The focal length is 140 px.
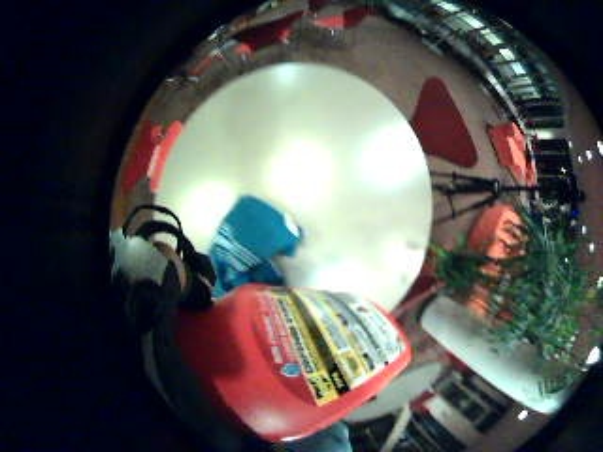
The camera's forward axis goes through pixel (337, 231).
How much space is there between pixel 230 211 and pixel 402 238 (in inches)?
16.47

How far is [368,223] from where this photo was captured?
1.139 ft

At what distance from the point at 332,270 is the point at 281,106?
0.450 meters

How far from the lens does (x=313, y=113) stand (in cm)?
28.9

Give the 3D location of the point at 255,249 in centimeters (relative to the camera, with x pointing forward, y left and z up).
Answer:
(26.0, 16.4, -3.7)

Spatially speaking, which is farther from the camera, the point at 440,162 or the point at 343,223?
the point at 440,162

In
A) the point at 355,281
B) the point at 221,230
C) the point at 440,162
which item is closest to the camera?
the point at 221,230

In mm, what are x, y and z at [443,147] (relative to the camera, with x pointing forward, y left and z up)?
(499, -500, 392)

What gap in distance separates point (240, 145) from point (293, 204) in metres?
0.215

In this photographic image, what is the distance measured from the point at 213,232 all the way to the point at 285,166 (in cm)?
25.8

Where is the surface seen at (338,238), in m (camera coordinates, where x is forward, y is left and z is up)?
(0.345, -0.002, -0.018)

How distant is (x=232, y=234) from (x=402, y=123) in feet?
1.662

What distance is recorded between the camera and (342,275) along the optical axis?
14.15 inches

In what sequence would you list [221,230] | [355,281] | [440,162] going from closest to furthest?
[221,230], [355,281], [440,162]

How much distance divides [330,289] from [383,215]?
0.770 feet

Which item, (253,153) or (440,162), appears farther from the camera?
(440,162)

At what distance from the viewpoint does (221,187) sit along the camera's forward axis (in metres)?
0.285

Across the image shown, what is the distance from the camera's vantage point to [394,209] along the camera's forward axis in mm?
349

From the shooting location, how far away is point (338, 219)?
0.338 meters

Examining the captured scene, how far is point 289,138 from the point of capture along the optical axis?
0.294m

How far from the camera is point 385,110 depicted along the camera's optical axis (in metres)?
0.300

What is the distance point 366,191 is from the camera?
33.6 centimetres

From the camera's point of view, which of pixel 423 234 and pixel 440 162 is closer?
pixel 423 234
